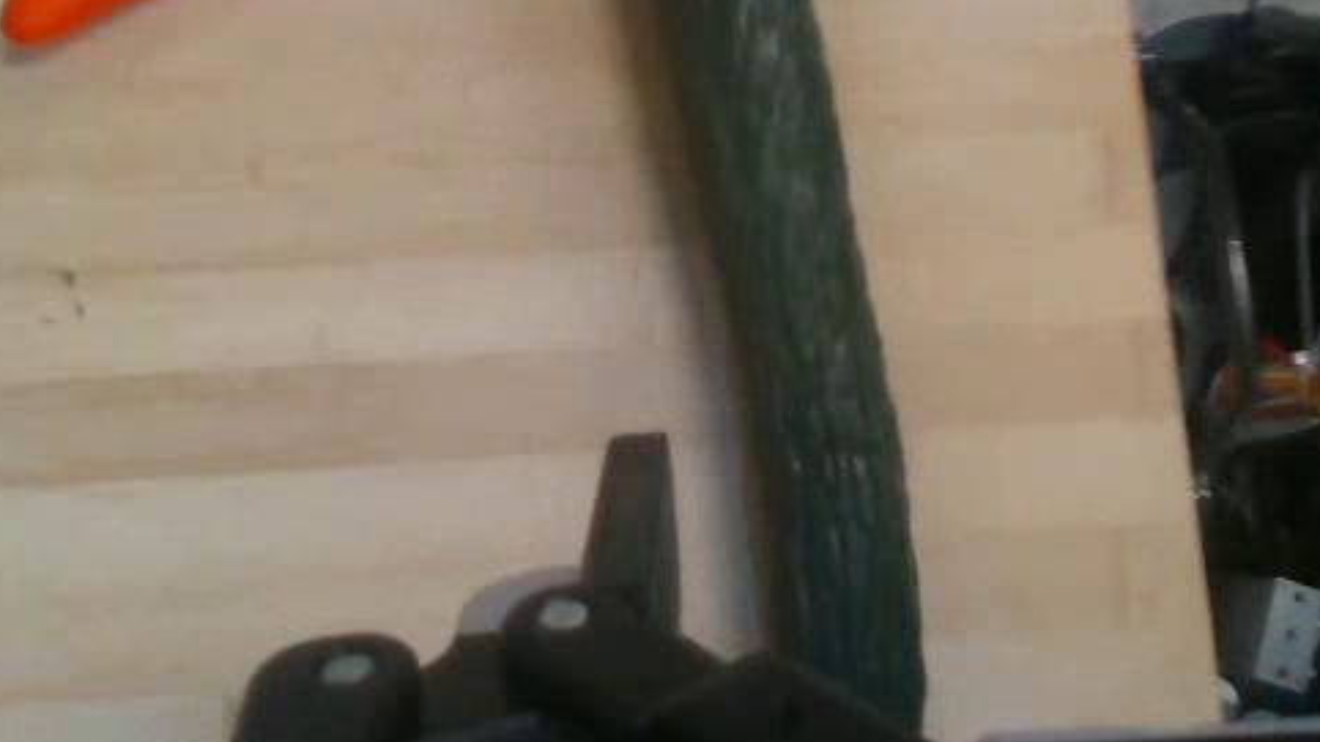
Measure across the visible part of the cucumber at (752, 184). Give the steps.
Physical size: about 3.4 cm
Edges: (702, 195), (845, 166)
Size in the image = sqrt((845 - 702)^2 + (195 - 166)^2) = 146 px
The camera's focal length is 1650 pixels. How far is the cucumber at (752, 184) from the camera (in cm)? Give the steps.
Distance = focal length * physical size / size in the image = 1650 * 3.4 / 146 = 38.4 cm
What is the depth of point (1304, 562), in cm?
73.3
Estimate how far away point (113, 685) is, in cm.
38.1
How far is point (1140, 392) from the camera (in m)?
0.406
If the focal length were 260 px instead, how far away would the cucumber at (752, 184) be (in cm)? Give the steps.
Distance = focal length * physical size / size in the image = 260 * 3.4 / 146 = 6.1 cm
